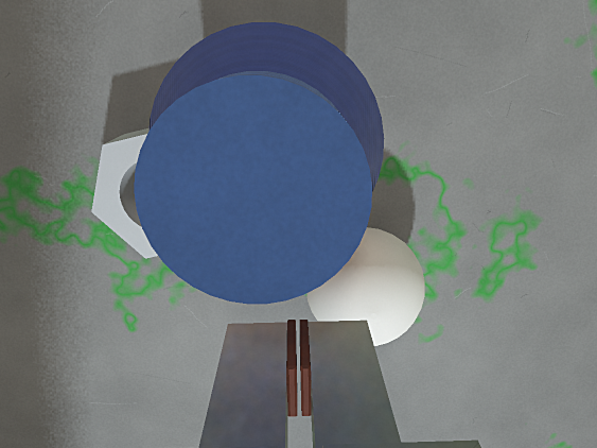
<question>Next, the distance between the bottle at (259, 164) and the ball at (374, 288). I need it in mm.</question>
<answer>93</answer>
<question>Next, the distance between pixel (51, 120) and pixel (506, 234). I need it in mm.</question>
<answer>166</answer>
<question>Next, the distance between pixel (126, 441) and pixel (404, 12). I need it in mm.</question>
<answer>202</answer>
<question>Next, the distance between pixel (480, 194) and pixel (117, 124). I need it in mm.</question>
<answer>130</answer>
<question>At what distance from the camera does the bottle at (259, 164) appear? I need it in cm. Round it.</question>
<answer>6</answer>
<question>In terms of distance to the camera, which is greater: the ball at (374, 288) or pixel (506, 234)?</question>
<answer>pixel (506, 234)</answer>
